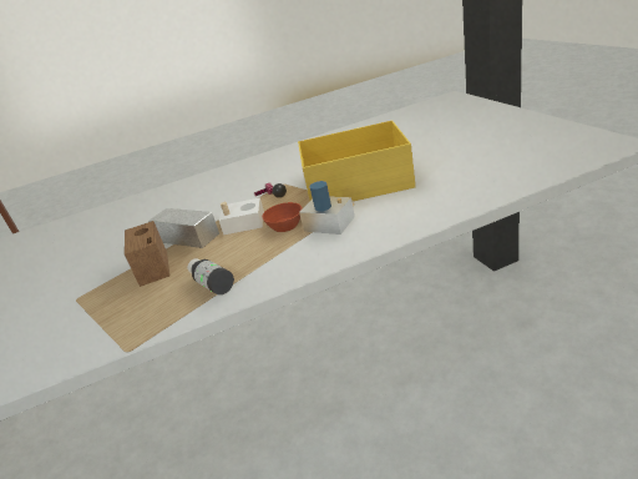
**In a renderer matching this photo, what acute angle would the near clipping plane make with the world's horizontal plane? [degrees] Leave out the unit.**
60

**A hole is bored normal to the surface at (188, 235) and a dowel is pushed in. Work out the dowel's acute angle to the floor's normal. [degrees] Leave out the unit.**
90

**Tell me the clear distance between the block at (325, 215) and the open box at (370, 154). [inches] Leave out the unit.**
1.0

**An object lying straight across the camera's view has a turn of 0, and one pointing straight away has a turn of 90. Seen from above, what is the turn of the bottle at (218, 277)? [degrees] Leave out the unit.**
46

